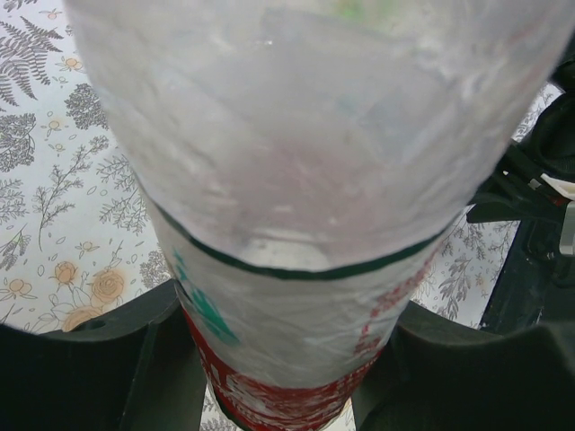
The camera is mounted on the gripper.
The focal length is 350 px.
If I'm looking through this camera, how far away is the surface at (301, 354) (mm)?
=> The distance from the camera to the surface at (301, 354) is 66 millimetres.
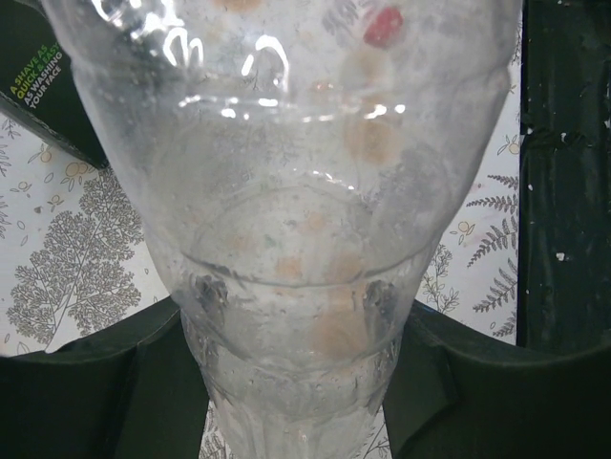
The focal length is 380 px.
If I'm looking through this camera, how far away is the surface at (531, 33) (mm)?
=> The distance from the camera to the surface at (531, 33) is 299 millimetres.
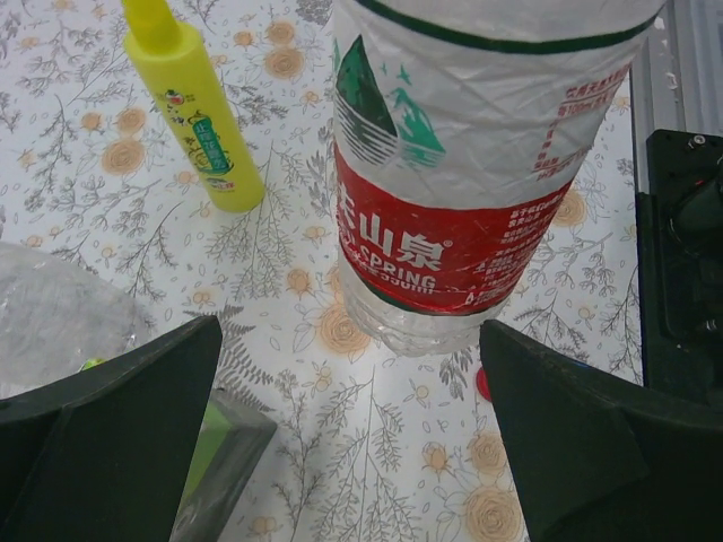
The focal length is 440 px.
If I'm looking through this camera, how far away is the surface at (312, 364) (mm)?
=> The distance from the camera to the surface at (312, 364) is 347 millimetres.
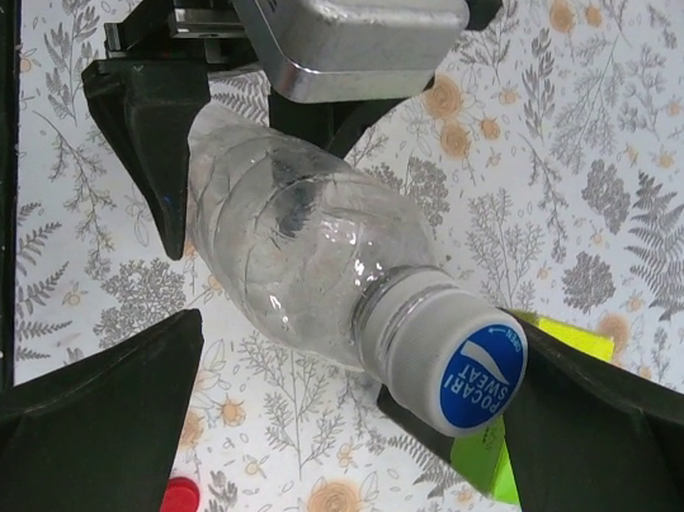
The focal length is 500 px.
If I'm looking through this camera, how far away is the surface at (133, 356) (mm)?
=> The distance from the camera to the surface at (133, 356) is 104 millimetres.
